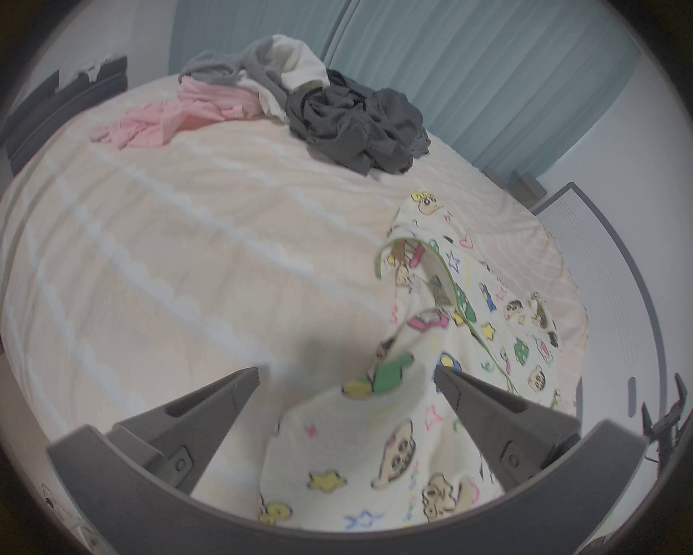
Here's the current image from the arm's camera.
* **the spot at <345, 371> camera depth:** 12.8 cm
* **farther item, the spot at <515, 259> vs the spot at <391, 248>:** the spot at <515, 259>
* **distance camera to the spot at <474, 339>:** 17.2 cm
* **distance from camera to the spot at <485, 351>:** 17.0 cm
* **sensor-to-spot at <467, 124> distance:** 88.2 cm
